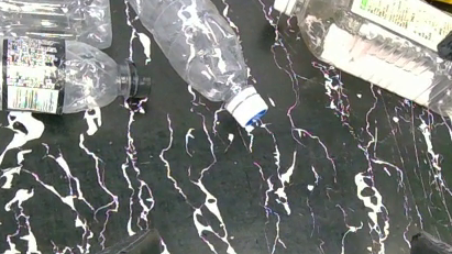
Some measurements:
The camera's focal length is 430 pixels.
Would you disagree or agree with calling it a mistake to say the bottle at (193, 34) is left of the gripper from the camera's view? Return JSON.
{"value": "disagree"}
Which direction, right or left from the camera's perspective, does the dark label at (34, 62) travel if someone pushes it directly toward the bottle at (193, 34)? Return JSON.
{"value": "right"}
